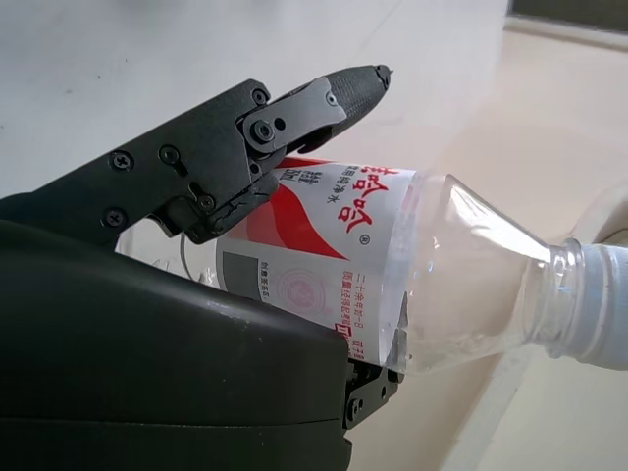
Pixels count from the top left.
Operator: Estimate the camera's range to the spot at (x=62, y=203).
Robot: 66 millimetres
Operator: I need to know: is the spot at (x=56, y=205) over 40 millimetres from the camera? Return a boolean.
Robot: true
